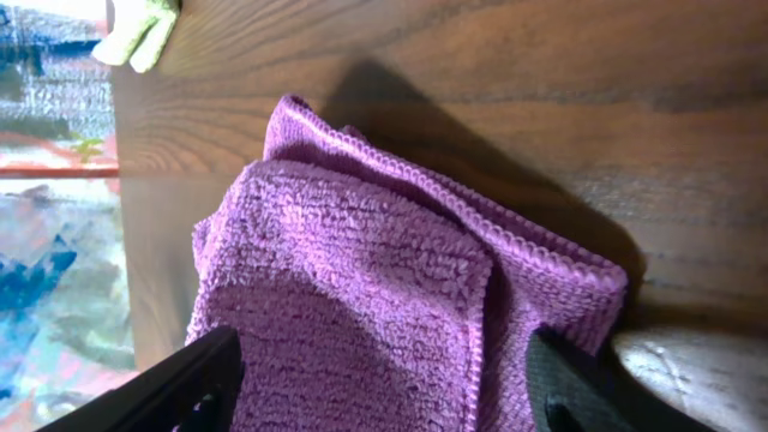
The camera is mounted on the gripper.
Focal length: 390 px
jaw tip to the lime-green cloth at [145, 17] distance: 40 cm
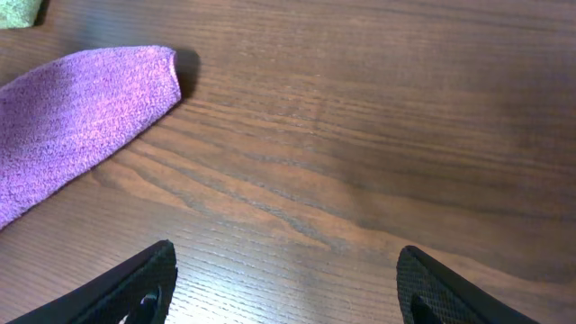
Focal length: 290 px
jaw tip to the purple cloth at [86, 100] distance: 24 cm
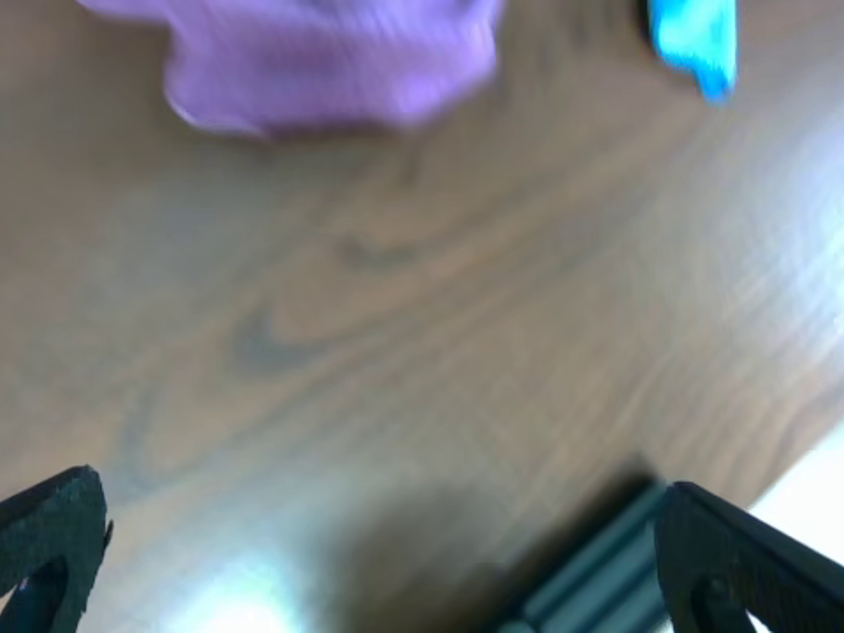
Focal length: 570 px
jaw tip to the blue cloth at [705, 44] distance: 36 cm
